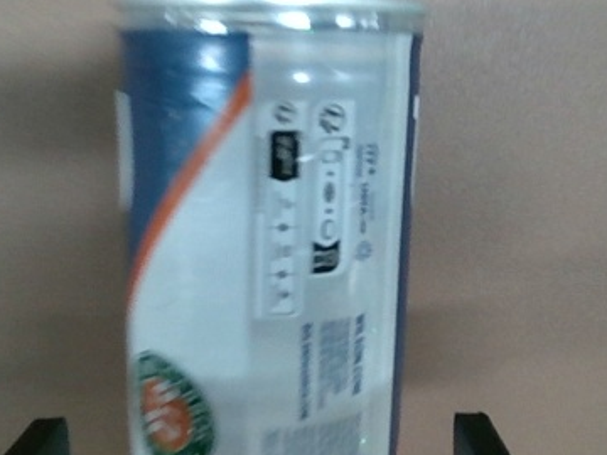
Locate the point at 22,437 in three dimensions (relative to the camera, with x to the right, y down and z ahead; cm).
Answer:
(-6.0, 4.5, 14.1)

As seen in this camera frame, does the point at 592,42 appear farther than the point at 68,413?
No

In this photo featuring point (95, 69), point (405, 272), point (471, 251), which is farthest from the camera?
point (471, 251)

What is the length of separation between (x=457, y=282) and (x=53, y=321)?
0.441 ft

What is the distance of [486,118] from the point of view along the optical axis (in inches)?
8.03

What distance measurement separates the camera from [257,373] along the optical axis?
14.2cm

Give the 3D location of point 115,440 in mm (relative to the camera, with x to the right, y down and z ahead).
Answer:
(-65, 73, 229)

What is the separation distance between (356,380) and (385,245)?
0.031m

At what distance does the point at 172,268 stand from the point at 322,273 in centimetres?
3.2

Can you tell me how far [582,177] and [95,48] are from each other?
15.9 centimetres

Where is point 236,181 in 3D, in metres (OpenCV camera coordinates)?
(-0.013, -0.009, 0.130)

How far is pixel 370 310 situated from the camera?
0.147 metres

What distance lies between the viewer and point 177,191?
0.134 m

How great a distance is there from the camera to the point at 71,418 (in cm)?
22.6

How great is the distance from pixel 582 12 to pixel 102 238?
166 millimetres

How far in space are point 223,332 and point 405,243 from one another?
5.4cm

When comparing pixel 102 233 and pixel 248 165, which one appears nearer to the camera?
pixel 248 165

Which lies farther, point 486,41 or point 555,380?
point 555,380

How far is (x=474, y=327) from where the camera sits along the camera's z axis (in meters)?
0.223

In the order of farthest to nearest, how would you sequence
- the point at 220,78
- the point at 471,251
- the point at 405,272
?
the point at 471,251
the point at 405,272
the point at 220,78

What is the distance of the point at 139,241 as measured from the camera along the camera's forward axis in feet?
0.472

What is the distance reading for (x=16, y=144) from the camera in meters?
0.200

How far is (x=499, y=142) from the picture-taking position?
206 mm
